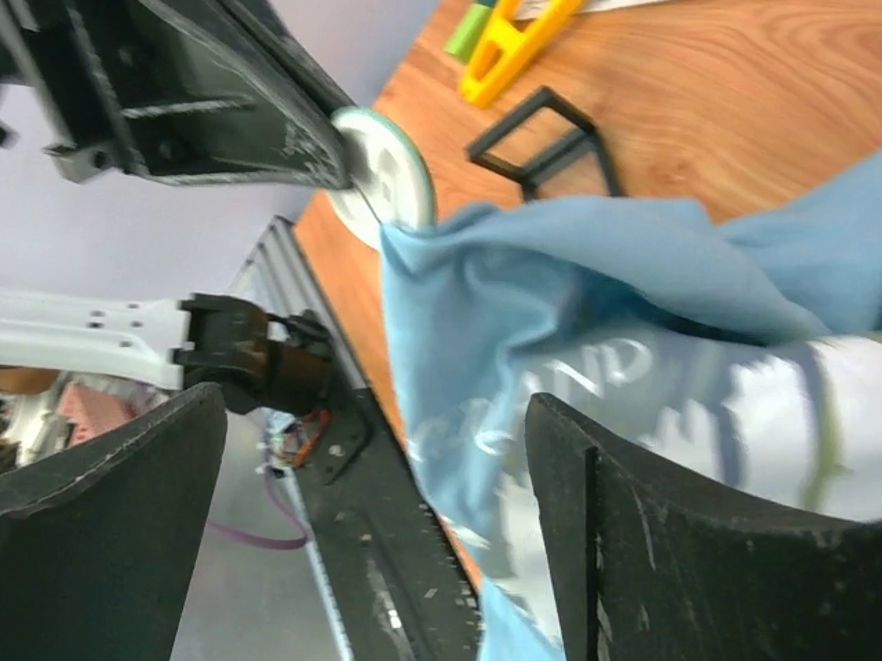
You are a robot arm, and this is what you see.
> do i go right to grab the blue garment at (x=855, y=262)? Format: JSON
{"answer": true}
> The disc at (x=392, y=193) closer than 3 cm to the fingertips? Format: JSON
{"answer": false}
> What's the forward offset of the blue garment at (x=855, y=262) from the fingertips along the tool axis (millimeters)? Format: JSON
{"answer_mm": 88}
